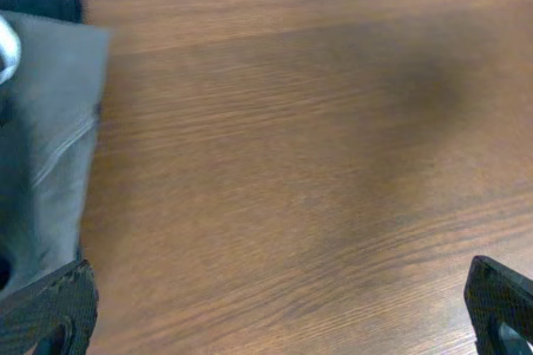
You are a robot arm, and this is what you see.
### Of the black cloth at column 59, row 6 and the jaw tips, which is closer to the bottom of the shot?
the jaw tips

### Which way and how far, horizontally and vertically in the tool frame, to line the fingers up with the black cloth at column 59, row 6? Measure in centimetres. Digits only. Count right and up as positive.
[-20.9, 3.1]

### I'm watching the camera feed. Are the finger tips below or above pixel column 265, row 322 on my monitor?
above

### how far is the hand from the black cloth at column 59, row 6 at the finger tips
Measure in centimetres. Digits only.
36.8

